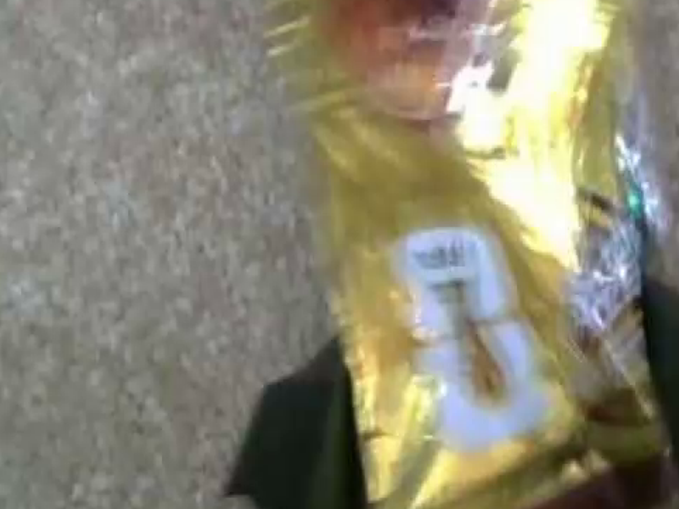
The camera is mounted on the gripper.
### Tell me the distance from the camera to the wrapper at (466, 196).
0.097 metres.

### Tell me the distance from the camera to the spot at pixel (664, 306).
0.091 metres.

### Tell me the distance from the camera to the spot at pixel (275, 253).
0.132 metres.

